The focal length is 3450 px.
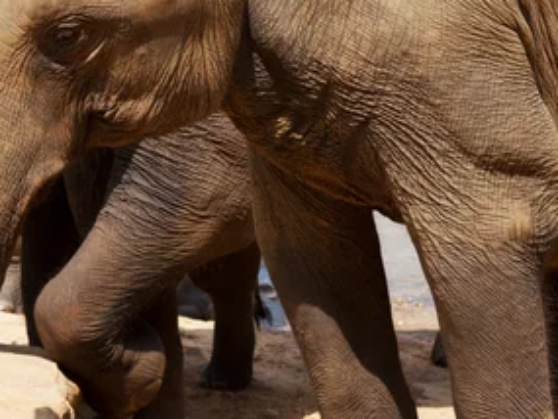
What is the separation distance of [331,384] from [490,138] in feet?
3.36

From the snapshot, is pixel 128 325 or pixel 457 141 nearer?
pixel 457 141

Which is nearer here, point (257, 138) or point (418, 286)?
point (257, 138)

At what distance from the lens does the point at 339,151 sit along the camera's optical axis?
20.5 ft

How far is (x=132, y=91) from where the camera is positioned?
5818 millimetres

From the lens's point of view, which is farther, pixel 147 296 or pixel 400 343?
pixel 400 343

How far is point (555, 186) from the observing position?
6224 mm

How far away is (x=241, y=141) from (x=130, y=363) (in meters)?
0.59

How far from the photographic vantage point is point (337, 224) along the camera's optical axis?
6.84 meters

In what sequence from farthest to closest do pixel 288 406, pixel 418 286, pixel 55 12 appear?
pixel 418 286, pixel 288 406, pixel 55 12

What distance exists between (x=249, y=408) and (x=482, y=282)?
3.44 metres

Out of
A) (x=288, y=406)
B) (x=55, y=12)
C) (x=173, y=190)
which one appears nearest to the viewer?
(x=55, y=12)

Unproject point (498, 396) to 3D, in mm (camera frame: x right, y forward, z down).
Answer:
(403, 6362, 344)

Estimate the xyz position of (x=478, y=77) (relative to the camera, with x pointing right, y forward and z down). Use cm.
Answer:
(35, 602, -23)

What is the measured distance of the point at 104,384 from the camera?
816 cm

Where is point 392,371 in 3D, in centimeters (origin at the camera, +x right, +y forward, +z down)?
(23, 702, 33)

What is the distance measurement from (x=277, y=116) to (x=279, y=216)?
2.55 feet

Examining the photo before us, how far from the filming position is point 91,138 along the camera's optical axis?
5906 mm

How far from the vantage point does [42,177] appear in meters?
5.74

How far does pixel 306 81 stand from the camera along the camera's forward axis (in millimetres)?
6065

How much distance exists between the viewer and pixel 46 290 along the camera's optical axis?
322 inches

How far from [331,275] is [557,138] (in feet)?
2.59

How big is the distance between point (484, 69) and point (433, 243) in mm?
370
